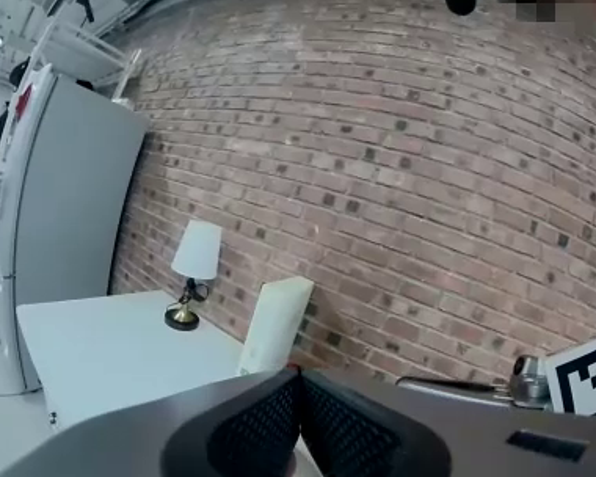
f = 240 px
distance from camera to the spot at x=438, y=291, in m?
I'd say 0.618 m.
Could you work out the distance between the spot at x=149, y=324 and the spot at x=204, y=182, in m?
roughly 0.602 m
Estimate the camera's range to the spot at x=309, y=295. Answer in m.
Its depth is about 0.734 m.
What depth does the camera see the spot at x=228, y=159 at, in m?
About 0.931 m from the camera.
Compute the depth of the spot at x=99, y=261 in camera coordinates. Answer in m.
Roughly 1.041 m from the viewpoint.
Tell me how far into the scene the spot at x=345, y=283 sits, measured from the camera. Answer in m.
The spot at x=345, y=283 sits about 0.723 m away.
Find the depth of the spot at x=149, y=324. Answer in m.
0.734 m, roughly.
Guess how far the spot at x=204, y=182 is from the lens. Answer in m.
Somewhere near 0.970 m.
